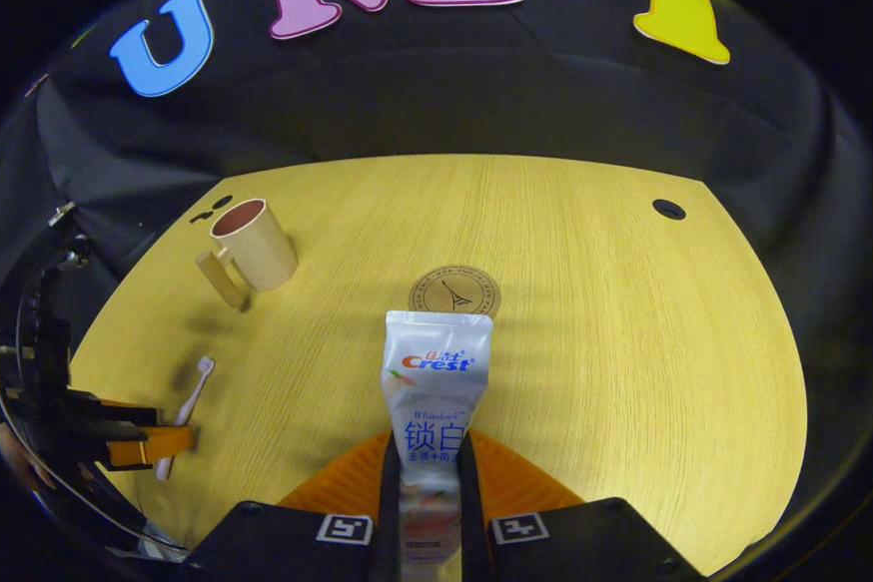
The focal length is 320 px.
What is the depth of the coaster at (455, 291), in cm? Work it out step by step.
Physical span ≈ 8.6 cm
Edge pixels: (413, 286), (498, 293)
Span in pixels = √((498 − 413)² + (293 − 286)²) = 85 px
Depth = focal length × physical span / span in pixels = 320 × 8.6 / 85 = 32.4 cm
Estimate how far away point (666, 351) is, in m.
0.232
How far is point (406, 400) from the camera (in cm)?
11.9
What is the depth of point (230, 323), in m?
0.332
